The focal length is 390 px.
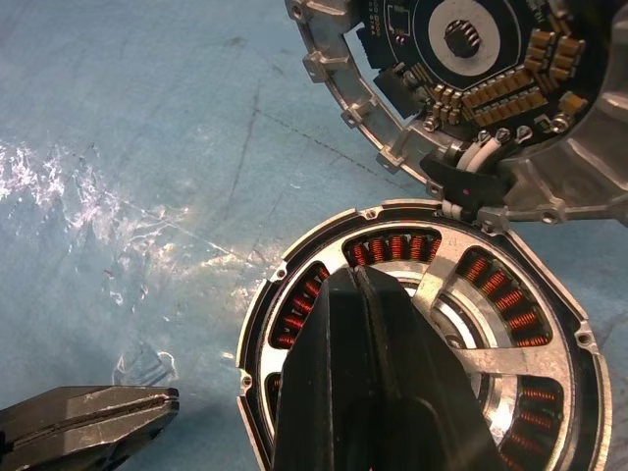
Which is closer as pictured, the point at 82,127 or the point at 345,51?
the point at 345,51

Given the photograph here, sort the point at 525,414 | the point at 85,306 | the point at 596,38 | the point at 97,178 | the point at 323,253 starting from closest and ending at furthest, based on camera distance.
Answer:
the point at 596,38, the point at 525,414, the point at 323,253, the point at 85,306, the point at 97,178

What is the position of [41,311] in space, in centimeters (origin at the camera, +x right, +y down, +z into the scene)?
(-14.4, 4.0, 20.5)

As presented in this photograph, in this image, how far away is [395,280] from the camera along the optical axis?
0.091m

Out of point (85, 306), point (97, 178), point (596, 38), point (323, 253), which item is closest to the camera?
point (596, 38)

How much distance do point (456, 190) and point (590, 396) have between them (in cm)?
5.7

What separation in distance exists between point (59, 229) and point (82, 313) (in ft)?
0.195

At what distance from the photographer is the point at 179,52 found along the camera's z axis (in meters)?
0.242

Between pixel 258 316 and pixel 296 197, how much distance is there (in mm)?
68

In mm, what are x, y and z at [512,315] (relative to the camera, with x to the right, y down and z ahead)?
(54, 21, 103)

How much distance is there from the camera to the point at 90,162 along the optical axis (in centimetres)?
23.5

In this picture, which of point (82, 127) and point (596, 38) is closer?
point (596, 38)

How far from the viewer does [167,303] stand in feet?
0.605

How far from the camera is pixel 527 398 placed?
96 millimetres

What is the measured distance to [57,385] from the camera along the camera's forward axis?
7.34 inches

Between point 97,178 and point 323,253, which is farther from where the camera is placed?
point 97,178

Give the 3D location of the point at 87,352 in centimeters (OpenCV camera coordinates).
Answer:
(-10.9, 5.7, 18.7)

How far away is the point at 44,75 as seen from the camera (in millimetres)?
286

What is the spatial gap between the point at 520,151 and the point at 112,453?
149 mm

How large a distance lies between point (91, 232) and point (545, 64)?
22.0cm

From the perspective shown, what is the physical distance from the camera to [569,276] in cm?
12.6

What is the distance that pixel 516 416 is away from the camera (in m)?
0.096

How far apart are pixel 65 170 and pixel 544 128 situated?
0.259 m
